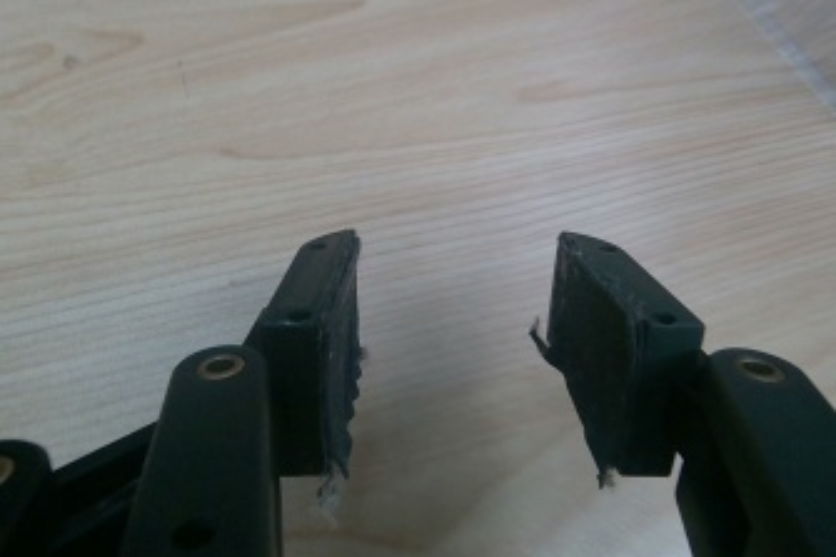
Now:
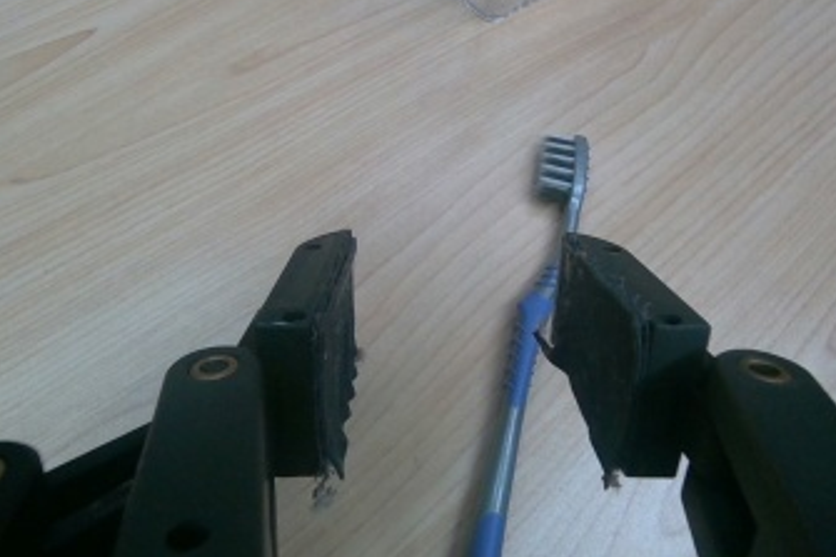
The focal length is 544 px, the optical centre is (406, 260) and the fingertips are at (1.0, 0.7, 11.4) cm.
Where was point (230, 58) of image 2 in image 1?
[520, 81]
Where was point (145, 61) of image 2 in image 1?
[416, 54]
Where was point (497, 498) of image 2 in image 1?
out of view
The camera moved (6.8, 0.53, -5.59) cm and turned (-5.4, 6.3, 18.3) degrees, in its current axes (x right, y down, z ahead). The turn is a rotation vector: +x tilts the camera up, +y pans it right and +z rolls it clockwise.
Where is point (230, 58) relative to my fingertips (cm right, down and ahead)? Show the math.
Match in image 1: (520, 81)
Lens distortion: small
Without the rotation = (520, 81) rotated by (5.4, -6.3, -18.3) degrees = (391, 7)
Shift in x = 391 − 230 = 161 px
Pixels from centre = 391 − 406 = -15 px
Depth = (focal length × move right − pixels from centre × move ahead) ÷ shift = (544 × 6.8 − (-15) × (-5.59)) ÷ 161 = (3699.2 − 83.85) ÷ 161 = 3615.35 ÷ 161 = 22.5 cm
Right of the camera = (x − centre x) × depth ÷ focal length = (230 − 406) × 22.5 ÷ 544 = -7.3 cm
Down from the camera = (y − centre y) × depth ÷ focal length = (58 − 260) × 22.5 ÷ 544 = -8.4 cm
From the fingertips = (right, down, depth) − fingertips = (-7.3, -8.4, 22.5) − (1.0, 0.7, 11.4) = (-8.3, -9.1, 11.1) cm
Between the fingers? no
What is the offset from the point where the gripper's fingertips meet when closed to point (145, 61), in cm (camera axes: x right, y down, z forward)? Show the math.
Match in image 1: (416, 54)
Lens distortion: small
Without the rotation = (416, 54) rotated by (5.4, -6.3, -18.3) degrees = (279, 9)
Shift in x = 279 − 145 = 134 px
Pixels from centre = 279 − 406 = -127 px
Depth = (focal length × move right − pixels from centre × move ahead) ÷ shift = (544 × 6.8 − (-127) × (-5.59)) ÷ 134 = (3699.2 − 709.93) ÷ 134 = 2989.27 ÷ 134 = 22.3 cm
Right of the camera = (x − centre x) × depth ÷ focal length = (145 − 406) × 22.3 ÷ 544 = -10.7 cm
Down from the camera = (y − centre y) × depth ÷ focal length = (61 − 260) × 22.3 ÷ 544 = -8.2 cm
From the fingertips = (right, down, depth) − fingertips = (-10.7, -8.2, 22.3) − (1.0, 0.7, 11.4) = (-11.7, -8.9, 10.9) cm
Between the fingers? no
